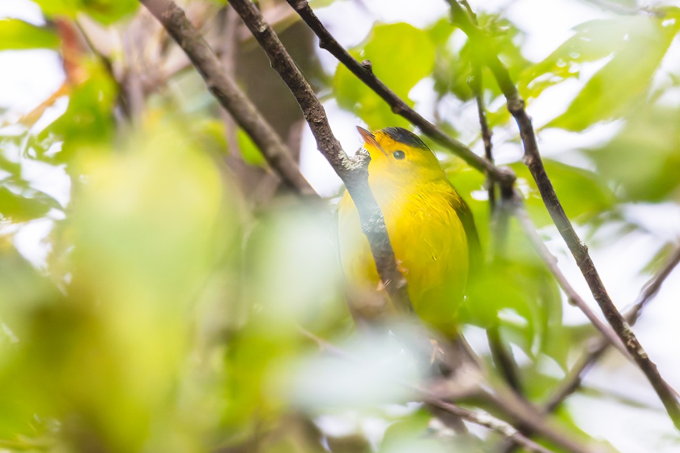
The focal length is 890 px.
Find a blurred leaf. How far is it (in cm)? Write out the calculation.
Position in the image: (616, 74)
Edges: (527, 97), (674, 24)
Apparent span = √((674 - 527)² + (97 - 24)²) = 164 px
Physical span ≈ 5.6 cm
Depth = focal length · physical span / apparent span = 890 · 5.6 / 164 = 30.4 cm
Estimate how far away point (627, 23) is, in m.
0.294
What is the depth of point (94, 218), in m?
0.311
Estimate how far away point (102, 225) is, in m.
0.308
